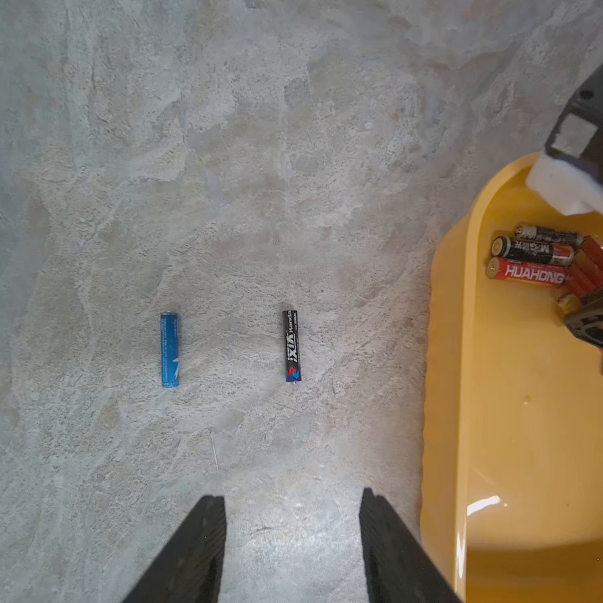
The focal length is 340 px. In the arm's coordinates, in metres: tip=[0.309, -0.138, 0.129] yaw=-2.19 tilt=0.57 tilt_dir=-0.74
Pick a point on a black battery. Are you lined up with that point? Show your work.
Black battery: pixel (290, 317)
Going straight down, the gripper lands at: (283, 417)
Error right in the picture ≈ 0.004 m
Error up in the picture ≈ 0.058 m
Picture right, in the arm's axes = (cos(yaw), sin(yaw)) = (cos(-2.19), sin(-2.19)) = (-0.580, -0.814)
Picture up, in the arm's axes = (-sin(yaw), cos(yaw)) = (0.814, -0.580)
Move = error right × picture right + error up × picture up = 0.004 × (-0.580, -0.814) + 0.058 × (0.814, -0.580) = (0.045, -0.037) m
Target = tip + move = (0.309, -0.138) + (0.045, -0.037) = (0.354, -0.175) m
Length of the move = √(0.045² + (-0.037)²) = 0.058 m
Lined up (within 0.02 m)? 0.058 ≥ 0.02, so no
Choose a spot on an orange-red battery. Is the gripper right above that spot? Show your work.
Orange-red battery: pixel (501, 269)
Going straight down, the gripper lands at: (283, 417)
Error right in the picture ≈ 0.140 m
Error up in the picture ≈ 0.088 m
Picture right, in the arm's axes = (cos(yaw), sin(yaw)) = (cos(-2.19), sin(-2.19)) = (-0.580, -0.814)
Picture up, in the arm's axes = (-sin(yaw), cos(yaw)) = (0.814, -0.580)
Move = error right × picture right + error up × picture up = 0.140 × (-0.580, -0.814) + 0.088 × (0.814, -0.580) = (-0.010, -0.165) m
Target = tip + move = (0.309, -0.138) + (-0.010, -0.165) = (0.299, -0.303) m
Length of the move = √((-0.010)² + (-0.165)²) = 0.165 m
Lined up (within 0.02 m)? 0.165 ≥ 0.02, so no
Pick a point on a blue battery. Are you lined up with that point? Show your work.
Blue battery: pixel (169, 319)
Going straight down, the gripper lands at: (283, 417)
Error right in the picture ≈ -0.069 m
Error up in the picture ≈ 0.057 m
Picture right, in the arm's axes = (cos(yaw), sin(yaw)) = (cos(-2.19), sin(-2.19)) = (-0.580, -0.814)
Picture up, in the arm's axes = (-sin(yaw), cos(yaw)) = (0.814, -0.580)
Move = error right × picture right + error up × picture up = -0.069 × (-0.580, -0.814) + 0.057 × (0.814, -0.580) = (0.086, 0.023) m
Target = tip + move = (0.309, -0.138) + (0.086, 0.023) = (0.395, -0.115) m
Length of the move = √(0.086² + 0.023²) = 0.089 m
Lined up (within 0.02 m)? 0.089 ≥ 0.02, so no
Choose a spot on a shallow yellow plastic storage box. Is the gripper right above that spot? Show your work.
Shallow yellow plastic storage box: pixel (578, 503)
Going straight down, the gripper lands at: (283, 417)
Error right in the picture ≈ 0.192 m
Error up in the picture ≈ -0.054 m
Picture right, in the arm's axes = (cos(yaw), sin(yaw)) = (cos(-2.19), sin(-2.19)) = (-0.580, -0.814)
Picture up, in the arm's axes = (-sin(yaw), cos(yaw)) = (0.814, -0.580)
Move = error right × picture right + error up × picture up = 0.192 × (-0.580, -0.814) + (-0.054) × (0.814, -0.580) = (-0.155, -0.125) m
Target = tip + move = (0.309, -0.138) + (-0.155, -0.125) = (0.154, -0.263) m
Length of the move = √((-0.155)² + (-0.125)²) = 0.199 m
Lined up (within 0.02 m)? 0.199 ≥ 0.02, so no
